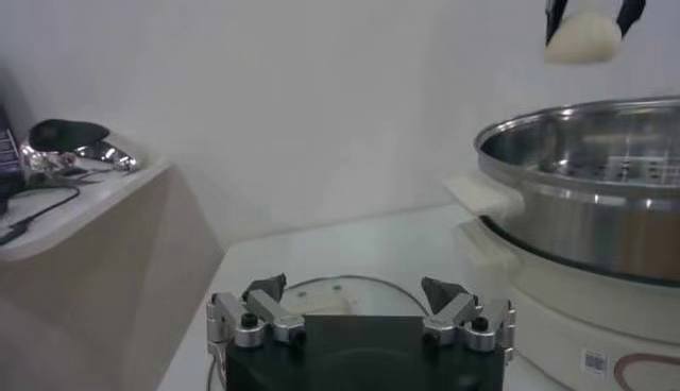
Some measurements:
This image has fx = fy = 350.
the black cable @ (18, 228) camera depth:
41 centimeters
